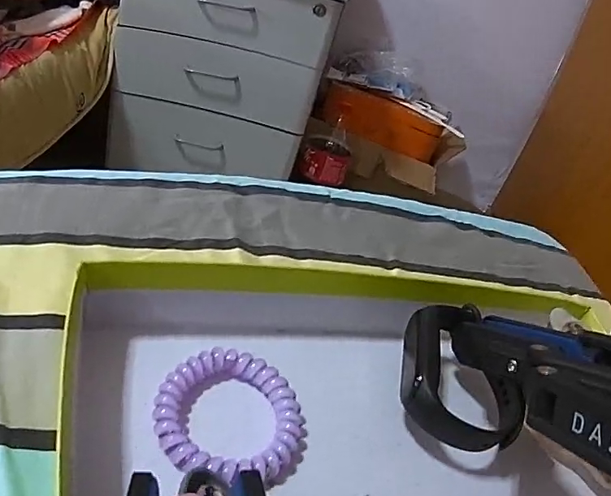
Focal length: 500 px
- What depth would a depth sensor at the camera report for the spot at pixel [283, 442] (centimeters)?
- ~15.9 cm
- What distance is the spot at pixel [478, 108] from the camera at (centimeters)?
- ~133.8 cm
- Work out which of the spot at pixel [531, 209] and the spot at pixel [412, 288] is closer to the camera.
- the spot at pixel [412, 288]
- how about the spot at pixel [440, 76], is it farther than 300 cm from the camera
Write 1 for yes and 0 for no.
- 0
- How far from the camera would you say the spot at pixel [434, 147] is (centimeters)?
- ~119.0 cm
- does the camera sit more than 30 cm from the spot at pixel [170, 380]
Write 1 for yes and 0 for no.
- 0
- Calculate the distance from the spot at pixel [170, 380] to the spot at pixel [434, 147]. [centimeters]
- ~113.0 cm
